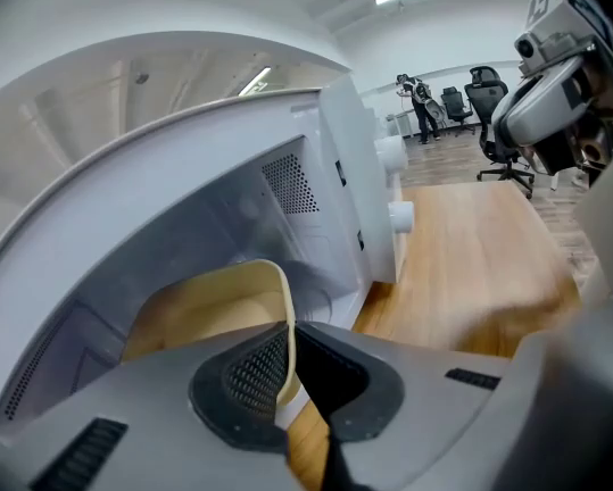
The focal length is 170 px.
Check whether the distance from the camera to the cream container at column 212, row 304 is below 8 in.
Yes
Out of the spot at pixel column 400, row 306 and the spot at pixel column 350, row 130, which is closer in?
The spot at pixel column 350, row 130
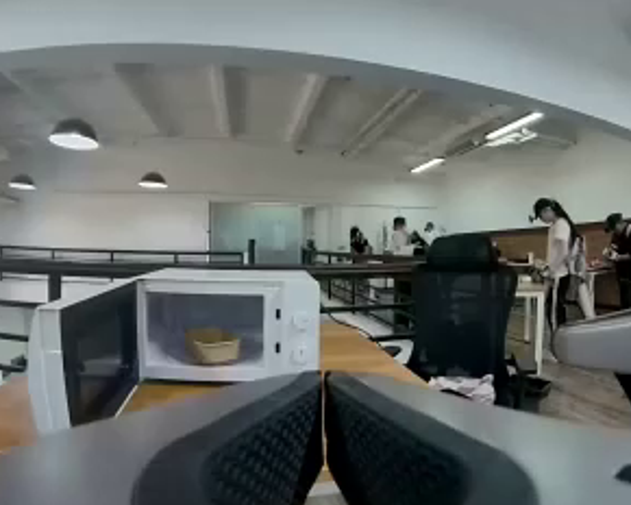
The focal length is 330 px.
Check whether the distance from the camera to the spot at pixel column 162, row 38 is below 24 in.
No
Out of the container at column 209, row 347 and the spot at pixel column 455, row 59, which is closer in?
The container at column 209, row 347
